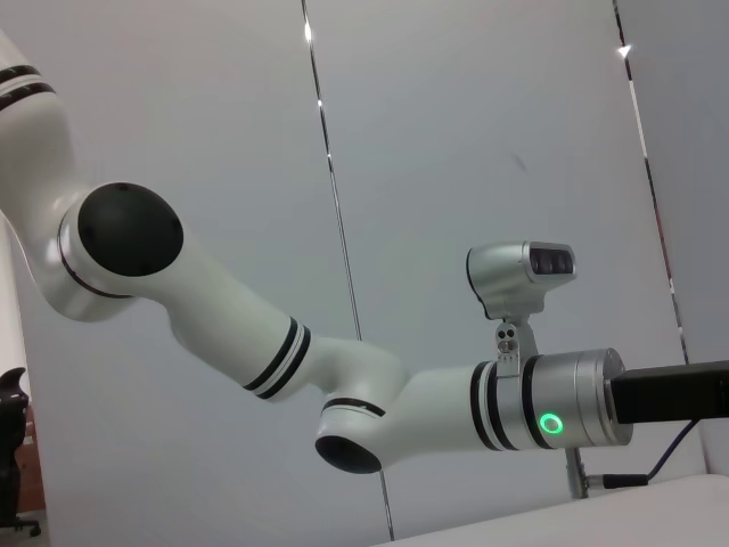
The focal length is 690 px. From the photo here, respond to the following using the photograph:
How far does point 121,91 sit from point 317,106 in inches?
9.22

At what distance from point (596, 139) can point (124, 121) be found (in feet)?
1.939

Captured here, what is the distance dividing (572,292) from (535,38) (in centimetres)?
33.4

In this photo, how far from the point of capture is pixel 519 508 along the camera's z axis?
2.774 ft

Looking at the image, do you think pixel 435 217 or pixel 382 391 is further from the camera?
pixel 435 217

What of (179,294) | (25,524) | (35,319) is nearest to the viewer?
(179,294)

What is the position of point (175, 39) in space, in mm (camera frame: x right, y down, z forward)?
(-240, -288, 850)

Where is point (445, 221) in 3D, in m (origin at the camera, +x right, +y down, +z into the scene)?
(0.093, -0.067, 0.867)

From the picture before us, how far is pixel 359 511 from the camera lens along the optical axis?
2.700 ft

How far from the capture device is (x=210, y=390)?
0.818m

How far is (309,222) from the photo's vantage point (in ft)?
2.781

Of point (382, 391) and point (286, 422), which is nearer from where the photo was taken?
point (382, 391)

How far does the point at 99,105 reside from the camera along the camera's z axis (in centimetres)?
82.9

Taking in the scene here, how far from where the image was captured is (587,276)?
88.2 centimetres

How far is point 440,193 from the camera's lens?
87.0cm

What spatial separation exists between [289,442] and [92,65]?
1.668ft

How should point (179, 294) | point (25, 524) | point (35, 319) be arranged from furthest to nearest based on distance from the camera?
point (25, 524) → point (35, 319) → point (179, 294)

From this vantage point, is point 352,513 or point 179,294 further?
point 352,513

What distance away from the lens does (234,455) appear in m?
0.814

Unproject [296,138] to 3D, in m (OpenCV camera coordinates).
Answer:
(-0.094, -0.170, 0.856)

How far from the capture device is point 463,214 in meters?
0.871

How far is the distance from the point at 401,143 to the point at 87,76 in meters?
0.385

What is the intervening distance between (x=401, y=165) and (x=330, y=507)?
0.424 metres
